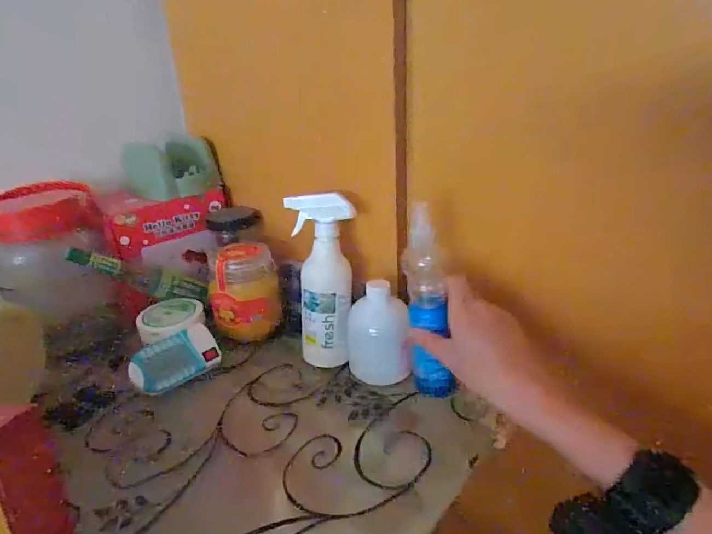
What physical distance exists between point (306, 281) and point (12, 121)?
0.470 m

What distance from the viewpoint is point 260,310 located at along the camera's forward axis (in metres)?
0.619

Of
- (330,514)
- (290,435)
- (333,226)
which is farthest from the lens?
(333,226)

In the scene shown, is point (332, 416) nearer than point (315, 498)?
No

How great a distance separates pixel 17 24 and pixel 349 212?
49.9 centimetres

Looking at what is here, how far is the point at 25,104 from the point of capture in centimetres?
55.9

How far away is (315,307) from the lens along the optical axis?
1.777ft

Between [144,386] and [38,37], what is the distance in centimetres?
49.5

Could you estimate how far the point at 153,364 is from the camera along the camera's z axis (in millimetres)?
544

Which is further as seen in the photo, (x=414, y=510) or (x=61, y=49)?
(x=61, y=49)

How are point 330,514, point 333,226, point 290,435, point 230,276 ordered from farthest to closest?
1. point 230,276
2. point 333,226
3. point 290,435
4. point 330,514

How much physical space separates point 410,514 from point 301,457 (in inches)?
4.74

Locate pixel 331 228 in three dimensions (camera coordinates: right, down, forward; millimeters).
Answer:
(-32, -47, 532)

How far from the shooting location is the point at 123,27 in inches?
25.05

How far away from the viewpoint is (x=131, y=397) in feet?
1.703

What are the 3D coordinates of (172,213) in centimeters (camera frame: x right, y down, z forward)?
(-30.9, -9.0, 68.7)

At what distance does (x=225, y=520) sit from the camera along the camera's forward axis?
37.8cm

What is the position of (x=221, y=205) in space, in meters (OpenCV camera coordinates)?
(-0.236, -0.106, 0.724)

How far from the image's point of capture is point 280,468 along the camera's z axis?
1.394 ft

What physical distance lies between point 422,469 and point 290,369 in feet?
0.766

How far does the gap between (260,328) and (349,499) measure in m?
0.294

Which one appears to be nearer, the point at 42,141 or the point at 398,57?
the point at 398,57

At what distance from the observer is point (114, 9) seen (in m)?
0.616
